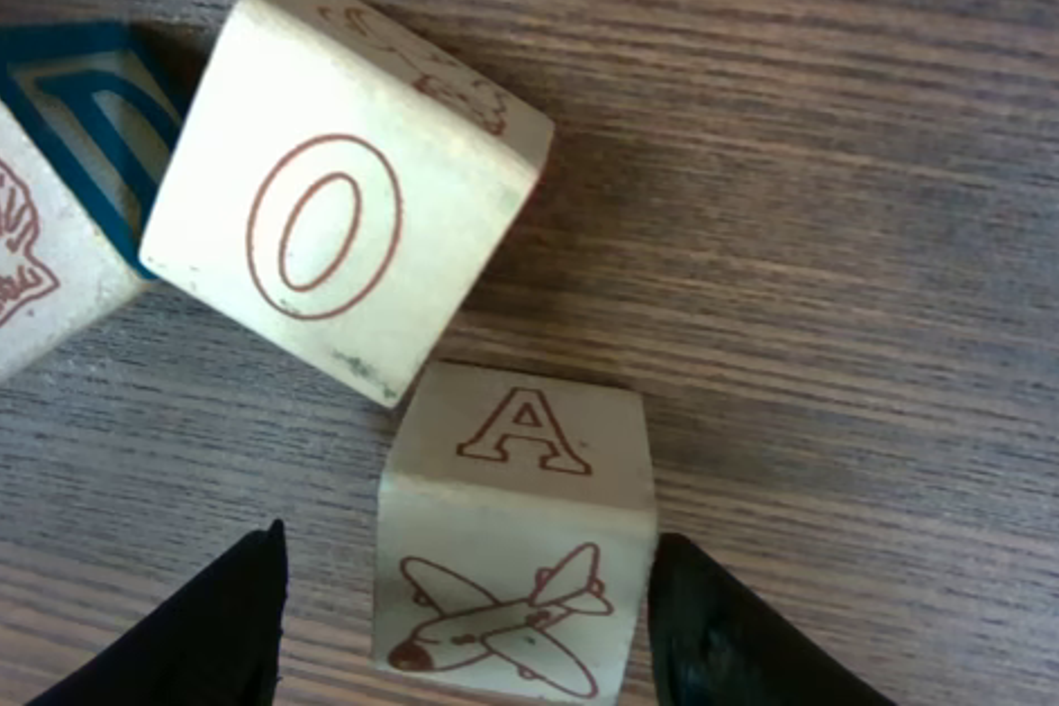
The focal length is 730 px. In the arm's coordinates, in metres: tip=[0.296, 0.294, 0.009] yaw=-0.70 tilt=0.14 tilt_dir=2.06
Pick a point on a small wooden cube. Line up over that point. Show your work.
Small wooden cube: pixel (516, 484)
Going straight down, the gripper lands at: (466, 566)
Error right in the picture ≈ 0.007 m
Error up in the picture ≈ 0.019 m
Picture right, in the arm's axes = (cos(yaw), sin(yaw)) = (cos(-0.70), sin(-0.70)) = (0.765, -0.644)
Picture up, in the arm's axes = (-sin(yaw), cos(yaw)) = (0.644, 0.765)
Move = error right · picture right + error up · picture up = 0.007 · (0.765, -0.644) + 0.019 · (0.644, 0.765) = (0.018, 0.010) m
Target = tip + move = (0.296, 0.294) + (0.018, 0.010) = (0.314, 0.304) m
Length of the move = √(0.018² + 0.010²) = 0.021 m
Lined up before moving (within 0.02 m)? 0.021 ≥ 0.02, so no
